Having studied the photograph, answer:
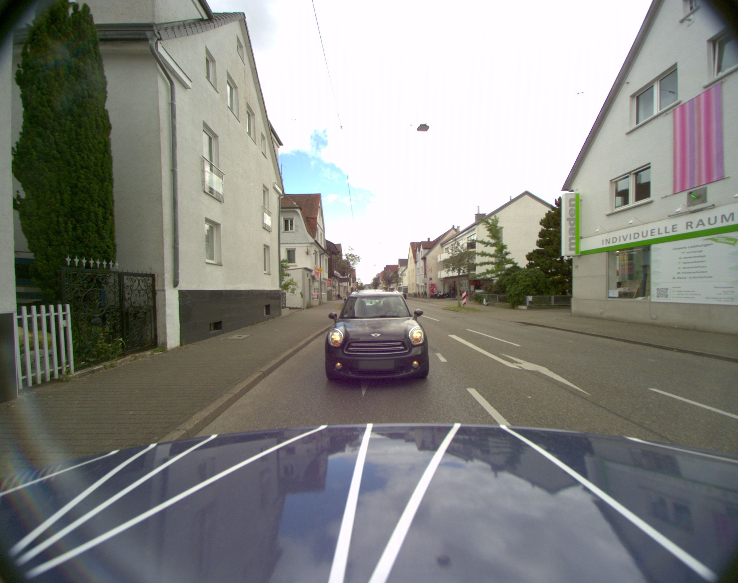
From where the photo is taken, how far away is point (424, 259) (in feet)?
157

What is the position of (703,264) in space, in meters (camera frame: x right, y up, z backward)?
(10.65, 0.97, -8.28)

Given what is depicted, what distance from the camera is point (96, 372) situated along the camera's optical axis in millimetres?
4805

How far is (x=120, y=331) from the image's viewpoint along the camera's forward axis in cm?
533

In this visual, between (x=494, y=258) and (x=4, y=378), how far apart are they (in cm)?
3392

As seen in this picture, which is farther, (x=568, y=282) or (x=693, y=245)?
(x=568, y=282)

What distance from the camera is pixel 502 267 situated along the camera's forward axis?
2573cm

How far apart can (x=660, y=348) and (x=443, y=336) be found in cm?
561

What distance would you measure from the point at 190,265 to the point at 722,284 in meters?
15.7

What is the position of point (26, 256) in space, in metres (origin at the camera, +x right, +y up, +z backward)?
(-5.77, 0.63, -4.35)

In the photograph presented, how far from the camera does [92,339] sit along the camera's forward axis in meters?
4.80

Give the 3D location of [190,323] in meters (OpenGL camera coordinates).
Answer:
(-4.98, -0.80, -7.15)

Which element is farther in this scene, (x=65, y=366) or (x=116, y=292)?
(x=116, y=292)

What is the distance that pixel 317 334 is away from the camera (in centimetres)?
978

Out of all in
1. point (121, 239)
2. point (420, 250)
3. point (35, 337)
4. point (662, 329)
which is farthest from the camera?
point (420, 250)

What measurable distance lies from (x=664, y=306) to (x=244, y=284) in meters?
15.8

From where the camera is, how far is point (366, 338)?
13.7 feet

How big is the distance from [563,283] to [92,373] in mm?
22982

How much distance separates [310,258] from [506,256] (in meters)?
19.0

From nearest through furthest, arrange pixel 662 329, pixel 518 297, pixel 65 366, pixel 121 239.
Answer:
pixel 65 366 < pixel 121 239 < pixel 662 329 < pixel 518 297

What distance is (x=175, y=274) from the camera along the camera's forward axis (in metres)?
6.59

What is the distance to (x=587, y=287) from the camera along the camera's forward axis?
41.4 ft

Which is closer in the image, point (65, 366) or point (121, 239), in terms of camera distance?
point (65, 366)
